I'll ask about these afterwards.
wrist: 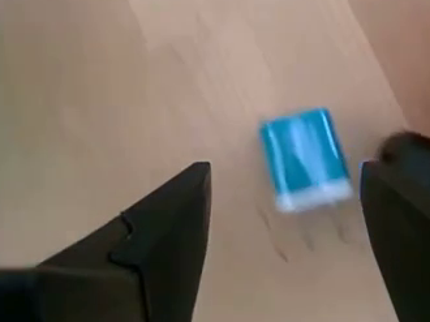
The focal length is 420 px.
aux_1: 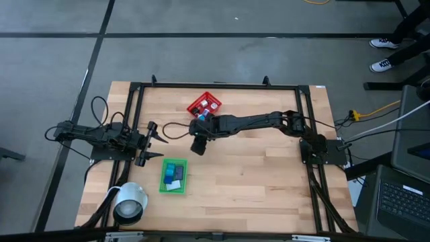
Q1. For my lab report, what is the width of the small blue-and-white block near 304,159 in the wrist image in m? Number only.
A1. 0.026

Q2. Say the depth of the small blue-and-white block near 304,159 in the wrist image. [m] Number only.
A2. 0.152

